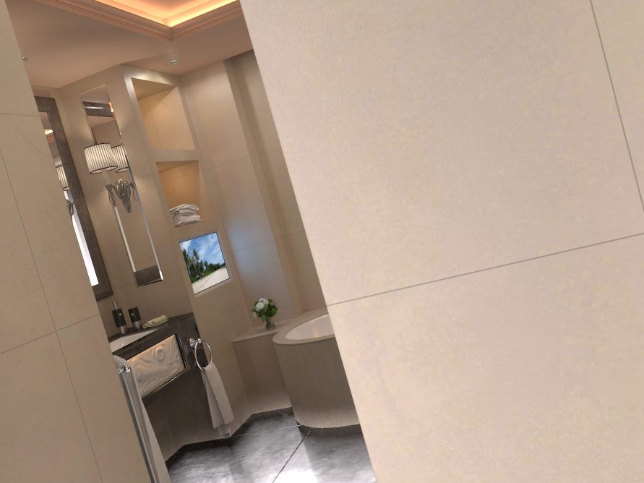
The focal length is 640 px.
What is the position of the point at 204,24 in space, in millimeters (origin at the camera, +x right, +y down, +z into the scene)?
(-704, -1299, 3822)

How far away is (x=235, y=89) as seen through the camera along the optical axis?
186 inches

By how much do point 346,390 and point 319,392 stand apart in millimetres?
172

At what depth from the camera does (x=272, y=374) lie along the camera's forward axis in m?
4.46

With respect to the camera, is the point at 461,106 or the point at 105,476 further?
the point at 105,476

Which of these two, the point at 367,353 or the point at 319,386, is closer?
the point at 367,353

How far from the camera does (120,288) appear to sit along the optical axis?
4.27 meters

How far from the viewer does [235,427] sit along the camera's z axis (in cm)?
429

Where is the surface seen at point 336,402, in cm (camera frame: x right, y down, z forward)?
(9, 95, 379)

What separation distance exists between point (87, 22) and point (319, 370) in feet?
7.45

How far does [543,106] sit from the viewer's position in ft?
2.65

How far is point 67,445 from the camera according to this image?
1744 millimetres

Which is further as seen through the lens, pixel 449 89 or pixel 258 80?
pixel 258 80

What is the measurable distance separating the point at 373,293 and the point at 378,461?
9.8 inches

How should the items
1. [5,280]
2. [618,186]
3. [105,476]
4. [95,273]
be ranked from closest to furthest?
1. [618,186]
2. [5,280]
3. [105,476]
4. [95,273]

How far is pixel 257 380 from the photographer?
177 inches

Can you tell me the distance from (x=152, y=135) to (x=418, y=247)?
4253mm

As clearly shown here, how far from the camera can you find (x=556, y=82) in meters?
0.80

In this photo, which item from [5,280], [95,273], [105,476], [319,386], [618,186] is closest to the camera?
[618,186]

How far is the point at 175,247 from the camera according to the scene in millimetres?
4132

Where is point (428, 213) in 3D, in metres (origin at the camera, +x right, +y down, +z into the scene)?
(0.14, -0.04, 0.87)

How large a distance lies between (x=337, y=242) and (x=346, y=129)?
0.16 m

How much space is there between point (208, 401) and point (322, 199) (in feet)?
10.8
